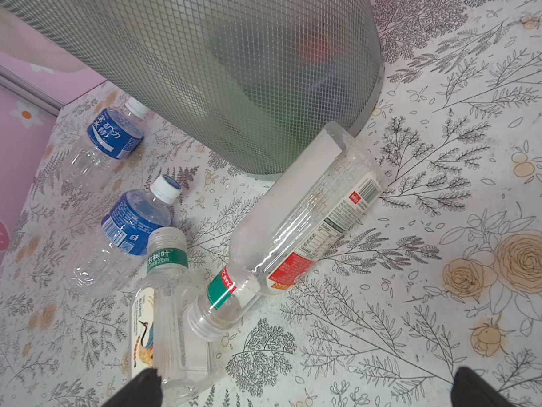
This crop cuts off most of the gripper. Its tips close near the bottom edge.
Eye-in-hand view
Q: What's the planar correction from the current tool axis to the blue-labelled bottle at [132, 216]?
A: Left: 19.6cm; down: 6.7cm
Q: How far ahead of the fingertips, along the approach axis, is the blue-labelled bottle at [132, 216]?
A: 24.6cm
